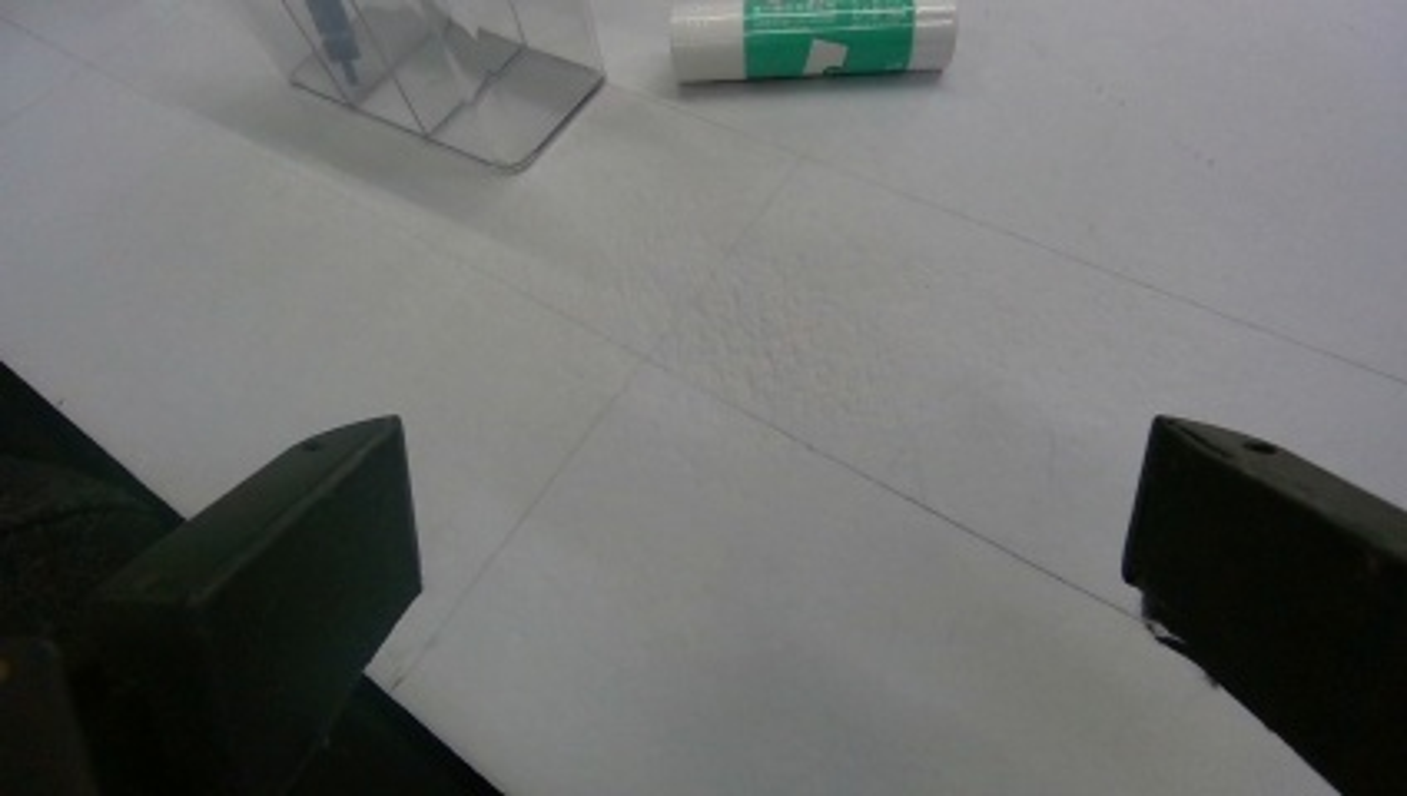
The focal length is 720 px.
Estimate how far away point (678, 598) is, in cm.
17.9
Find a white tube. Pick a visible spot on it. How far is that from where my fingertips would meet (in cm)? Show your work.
Where the fingertips would meet: at (759, 439), depth ≈ 11.2 cm
White tube: at (741, 41), depth ≈ 24.5 cm
Forward = object depth - fingertip depth = 24.5 - 11.2 = 13.3 cm
Right of the fingertips ≈ 0.5 cm
Down from the fingertips ≈ -12.8 cm
Distance = √(forward² + right² + down²) = √(13.3² + 0.5² + (-12.8)²) = 18.5 cm
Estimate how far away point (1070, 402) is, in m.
0.193
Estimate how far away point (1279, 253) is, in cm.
20.8
